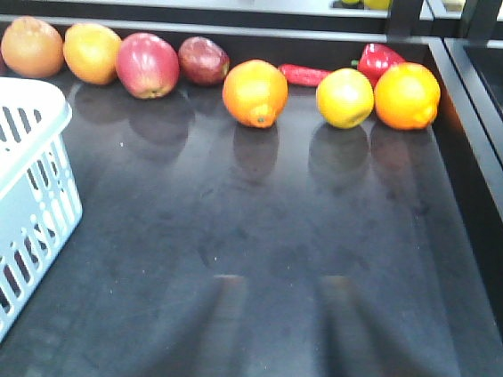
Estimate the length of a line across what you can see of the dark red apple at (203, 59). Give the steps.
Real span: about 7.3 cm
Edges: (190, 80), (215, 43)
Apparent span = sqrt((215 - 190)^2 + (80 - 43)^2) = 45 px
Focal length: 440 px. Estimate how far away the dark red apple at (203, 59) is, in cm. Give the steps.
Depth = focal length * real span / apparent span = 440 * 7.3 / 45 = 71.4 cm
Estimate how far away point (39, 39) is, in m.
0.705
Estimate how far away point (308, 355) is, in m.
0.396
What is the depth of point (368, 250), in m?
0.491
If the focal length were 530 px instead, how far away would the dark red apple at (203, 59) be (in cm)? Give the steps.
Depth = focal length * real span / apparent span = 530 * 7.3 / 45 = 86.0 cm
